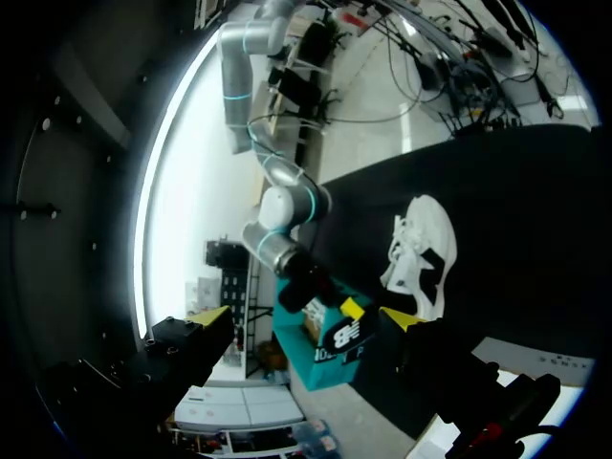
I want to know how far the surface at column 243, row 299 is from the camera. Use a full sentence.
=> The estimated depth of the surface at column 243, row 299 from the camera is 283.7cm.
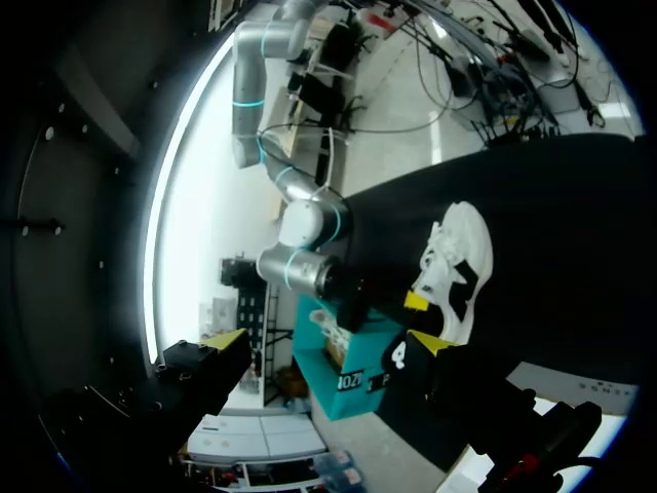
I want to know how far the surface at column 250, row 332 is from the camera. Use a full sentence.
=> The estimated depth of the surface at column 250, row 332 from the camera is 278.2cm.
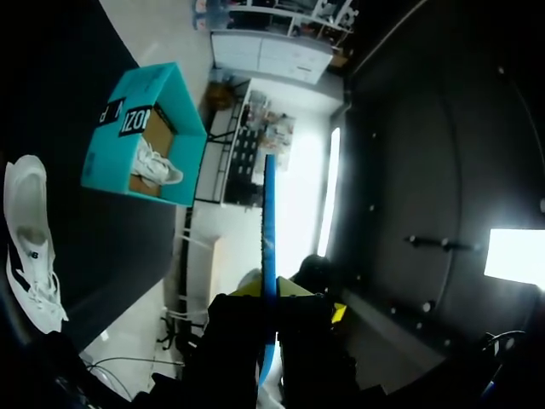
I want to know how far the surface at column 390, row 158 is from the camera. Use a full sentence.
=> The estimated depth of the surface at column 390, row 158 from the camera is 250.6cm.
